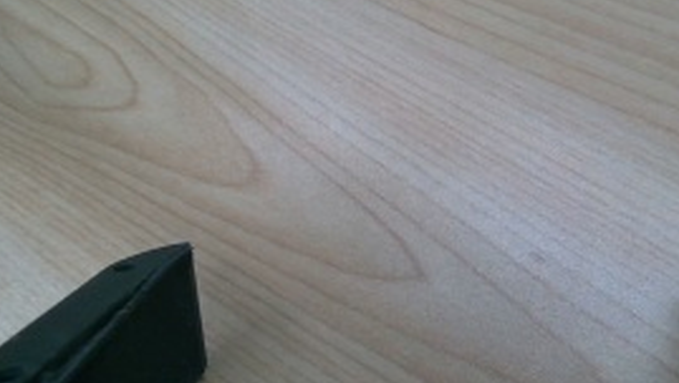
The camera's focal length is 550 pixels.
> Along the viewing direction, how far away is pixel (627, 54)? Measure in millimetres. Number only.
121
> Work out how far pixel (18, 185) is from the camera's viewpoint. Measure in millimetres. Number only.
122
> Checking: how far is pixel (74, 195) from my camera right now? Measure in millimetres. Number only.
119
> How far is pixel (427, 280) from me, looking through this camera? Measure in millimetres. Number only.
100
> Which is at a greater distance from the camera, pixel (299, 361) or pixel (291, 69)?
pixel (291, 69)
> What's the depth of pixel (415, 144) in this frame? Measure in millimetres. Number only.
115
> Distance from pixel (299, 361) to pixel (427, 280)? Measure in millimetres. Number only.
27
